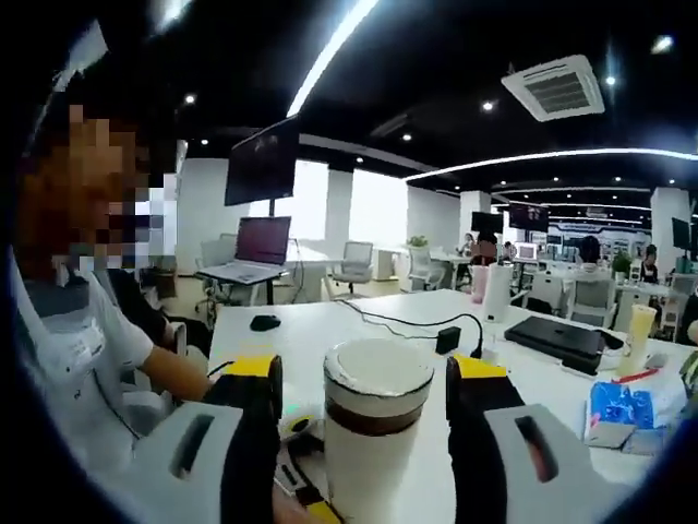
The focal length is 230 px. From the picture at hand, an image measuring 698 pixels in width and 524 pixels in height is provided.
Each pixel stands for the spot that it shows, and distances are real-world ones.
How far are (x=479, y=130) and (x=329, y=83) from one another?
91.94 inches

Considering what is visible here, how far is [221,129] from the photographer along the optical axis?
9.655 ft

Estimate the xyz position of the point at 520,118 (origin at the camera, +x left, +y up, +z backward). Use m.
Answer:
(-2.202, 1.873, -2.184)

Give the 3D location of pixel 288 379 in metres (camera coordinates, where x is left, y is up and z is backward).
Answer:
(0.144, -0.248, -0.393)

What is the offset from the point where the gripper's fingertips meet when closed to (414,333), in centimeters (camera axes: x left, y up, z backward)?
(-15.3, -18.6, -53.4)

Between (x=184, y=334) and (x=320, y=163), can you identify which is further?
(x=320, y=163)

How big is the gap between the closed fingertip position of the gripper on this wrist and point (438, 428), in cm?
28.4

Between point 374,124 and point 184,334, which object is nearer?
point 184,334

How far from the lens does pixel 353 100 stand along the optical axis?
8.919ft

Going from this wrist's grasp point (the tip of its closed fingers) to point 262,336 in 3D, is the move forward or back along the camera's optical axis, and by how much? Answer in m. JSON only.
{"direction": "forward", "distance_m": 0.432}

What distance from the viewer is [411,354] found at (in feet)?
0.397

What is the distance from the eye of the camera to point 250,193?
96.0 centimetres

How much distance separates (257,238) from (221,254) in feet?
5.387

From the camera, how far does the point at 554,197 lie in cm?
418.7

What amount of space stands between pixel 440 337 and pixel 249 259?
0.918 m

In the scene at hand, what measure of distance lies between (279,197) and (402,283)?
3684 mm

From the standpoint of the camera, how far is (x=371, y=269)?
11.247 feet

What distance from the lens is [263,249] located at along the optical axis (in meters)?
1.009

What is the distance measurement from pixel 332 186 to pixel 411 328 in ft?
15.231

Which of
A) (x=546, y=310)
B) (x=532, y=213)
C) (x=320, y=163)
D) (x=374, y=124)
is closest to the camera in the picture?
(x=546, y=310)

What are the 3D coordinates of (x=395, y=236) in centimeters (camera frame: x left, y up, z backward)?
(-85.8, 44.9, -570.8)

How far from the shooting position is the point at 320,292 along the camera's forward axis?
9.270 feet

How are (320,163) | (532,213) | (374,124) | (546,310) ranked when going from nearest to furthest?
(546,310), (532,213), (374,124), (320,163)

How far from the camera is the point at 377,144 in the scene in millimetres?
4082

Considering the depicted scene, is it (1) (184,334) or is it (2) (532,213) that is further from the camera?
(2) (532,213)

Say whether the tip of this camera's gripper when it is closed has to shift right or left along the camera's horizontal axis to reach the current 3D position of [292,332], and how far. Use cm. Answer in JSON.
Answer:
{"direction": "left", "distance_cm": 20.8}

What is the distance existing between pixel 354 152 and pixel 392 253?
2.241m
